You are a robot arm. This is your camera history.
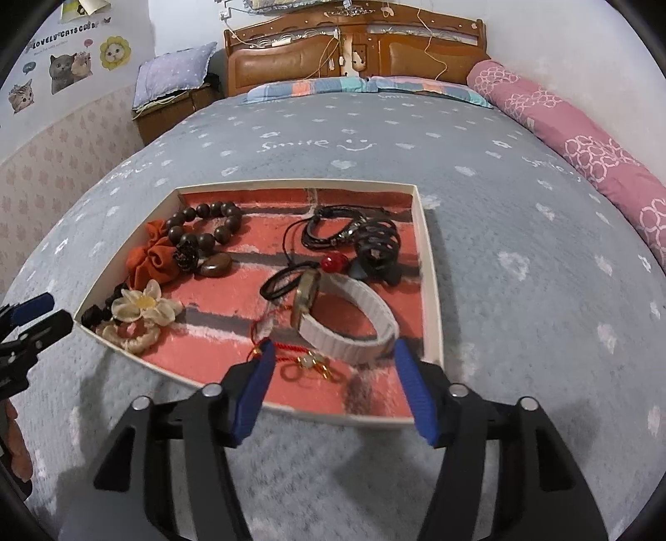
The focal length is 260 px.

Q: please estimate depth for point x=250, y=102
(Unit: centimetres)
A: 105.0 cm.
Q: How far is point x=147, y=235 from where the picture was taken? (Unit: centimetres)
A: 26.6 cm.
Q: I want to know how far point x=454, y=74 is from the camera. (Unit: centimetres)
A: 109.5 cm.
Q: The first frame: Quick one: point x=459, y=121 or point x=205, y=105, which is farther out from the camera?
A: Point x=205, y=105.
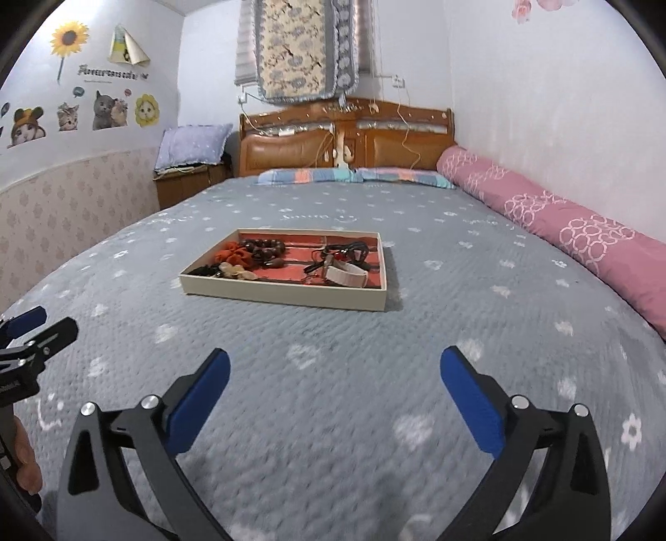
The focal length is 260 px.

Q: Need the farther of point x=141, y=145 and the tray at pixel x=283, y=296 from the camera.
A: Point x=141, y=145.
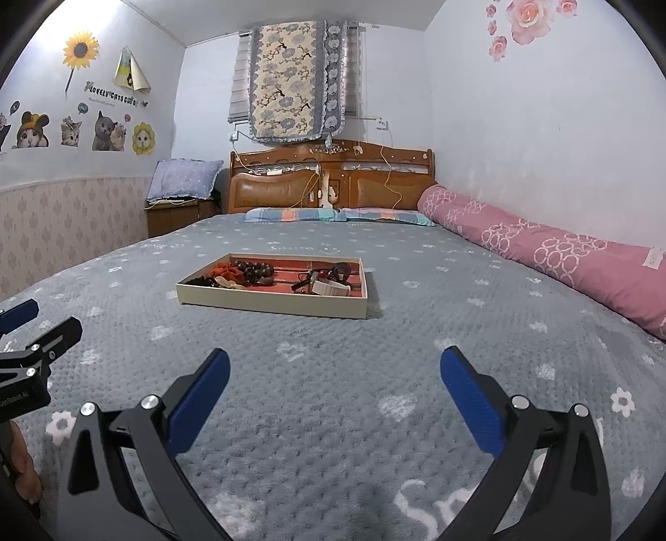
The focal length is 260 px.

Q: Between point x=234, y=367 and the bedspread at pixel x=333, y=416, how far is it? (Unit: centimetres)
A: 12.8 cm.
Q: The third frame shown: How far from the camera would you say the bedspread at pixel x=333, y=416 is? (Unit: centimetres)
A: 19.9 cm.
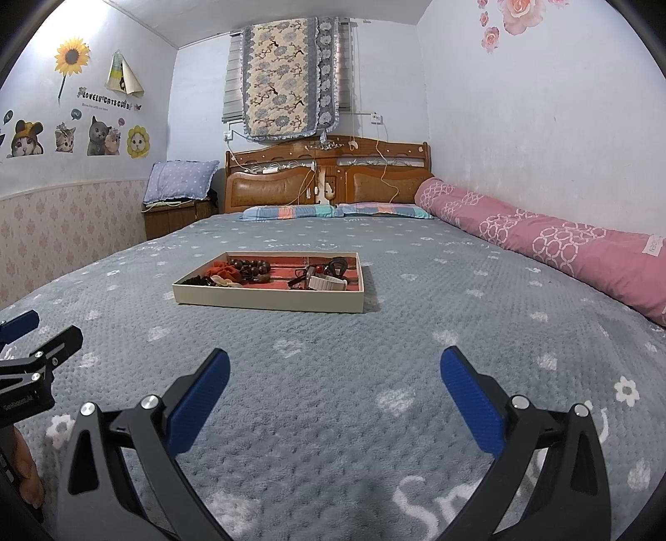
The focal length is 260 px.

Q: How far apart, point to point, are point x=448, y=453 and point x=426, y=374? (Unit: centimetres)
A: 10.1 cm.
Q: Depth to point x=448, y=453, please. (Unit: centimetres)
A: 13.9 cm.
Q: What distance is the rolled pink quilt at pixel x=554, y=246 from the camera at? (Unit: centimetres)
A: 54.8 cm.
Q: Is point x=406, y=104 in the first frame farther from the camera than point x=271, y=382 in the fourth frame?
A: Yes.
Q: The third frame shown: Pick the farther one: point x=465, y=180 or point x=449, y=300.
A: Point x=465, y=180.
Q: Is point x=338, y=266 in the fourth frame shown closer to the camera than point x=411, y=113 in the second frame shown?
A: Yes.
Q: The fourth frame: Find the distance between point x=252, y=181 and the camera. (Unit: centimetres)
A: 198.9 cm.
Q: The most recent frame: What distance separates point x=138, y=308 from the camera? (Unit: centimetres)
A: 36.6 cm.
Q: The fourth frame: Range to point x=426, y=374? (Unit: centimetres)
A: 23.6 cm.
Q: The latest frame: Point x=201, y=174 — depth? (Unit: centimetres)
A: 183.7 cm.
